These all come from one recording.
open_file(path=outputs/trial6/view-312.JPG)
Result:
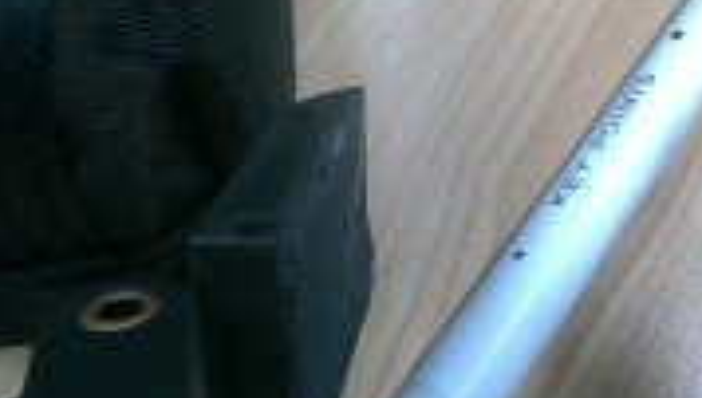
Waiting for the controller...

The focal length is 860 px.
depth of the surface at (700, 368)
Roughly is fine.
About 12 cm.
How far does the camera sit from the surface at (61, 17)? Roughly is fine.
About 8 cm.
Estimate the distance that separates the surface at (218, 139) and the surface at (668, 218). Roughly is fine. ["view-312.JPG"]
About 8 cm.
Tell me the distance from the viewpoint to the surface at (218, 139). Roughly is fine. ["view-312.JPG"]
About 9 cm.
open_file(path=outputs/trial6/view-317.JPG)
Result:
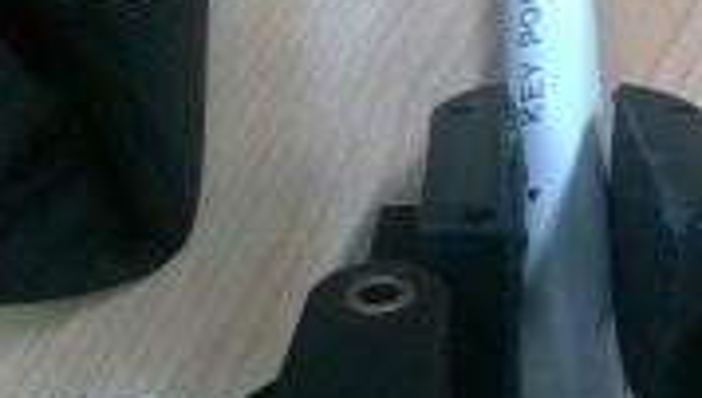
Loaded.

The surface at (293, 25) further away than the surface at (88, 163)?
Yes.
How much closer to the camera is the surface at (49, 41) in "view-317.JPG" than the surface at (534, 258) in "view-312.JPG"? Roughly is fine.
5 cm.
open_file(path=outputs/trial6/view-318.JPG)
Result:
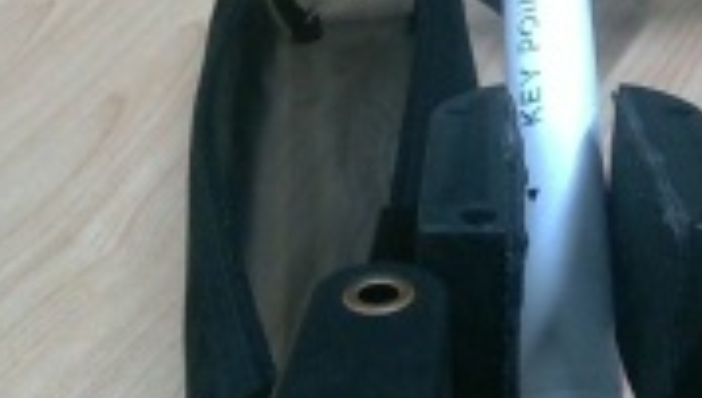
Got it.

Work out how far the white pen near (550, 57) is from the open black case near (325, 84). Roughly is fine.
About 19 cm.
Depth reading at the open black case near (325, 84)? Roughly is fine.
About 31 cm.
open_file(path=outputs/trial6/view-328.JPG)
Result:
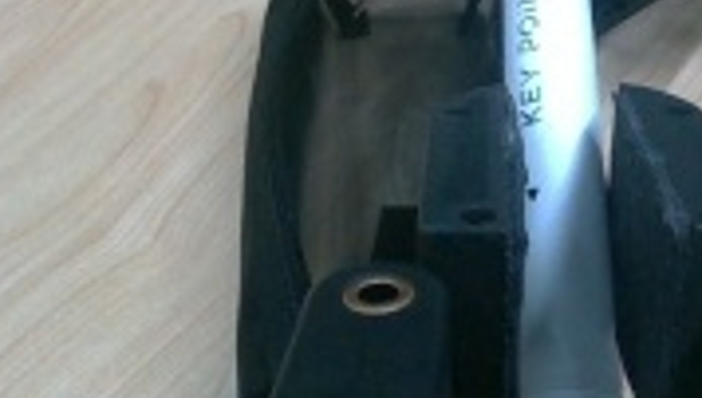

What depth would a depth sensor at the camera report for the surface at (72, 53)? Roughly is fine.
About 32 cm.
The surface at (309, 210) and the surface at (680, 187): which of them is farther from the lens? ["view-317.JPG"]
The surface at (309, 210).
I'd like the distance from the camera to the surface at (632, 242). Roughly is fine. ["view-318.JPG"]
About 9 cm.
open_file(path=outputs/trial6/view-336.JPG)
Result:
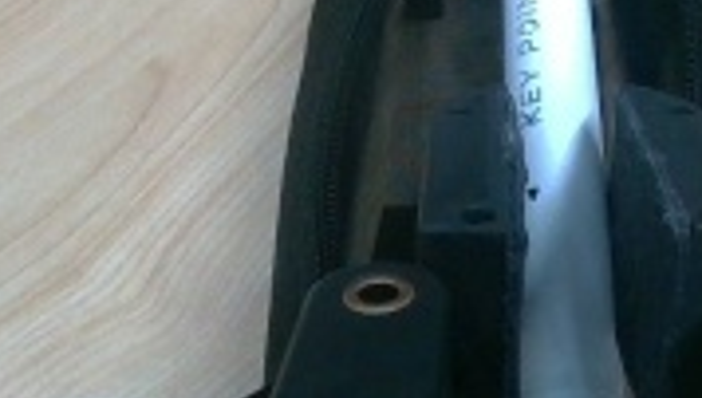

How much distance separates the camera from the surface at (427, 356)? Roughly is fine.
About 7 cm.
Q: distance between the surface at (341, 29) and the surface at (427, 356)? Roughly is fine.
About 9 cm.
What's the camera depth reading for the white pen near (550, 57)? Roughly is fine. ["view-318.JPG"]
About 12 cm.
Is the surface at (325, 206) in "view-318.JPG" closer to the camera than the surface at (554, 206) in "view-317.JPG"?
No.
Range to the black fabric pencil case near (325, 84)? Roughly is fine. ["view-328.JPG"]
About 29 cm.
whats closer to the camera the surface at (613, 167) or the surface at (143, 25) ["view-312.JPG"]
The surface at (143, 25).
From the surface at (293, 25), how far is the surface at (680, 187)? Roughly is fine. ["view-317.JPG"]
About 7 cm.
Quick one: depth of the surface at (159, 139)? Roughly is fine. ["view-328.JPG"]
About 29 cm.
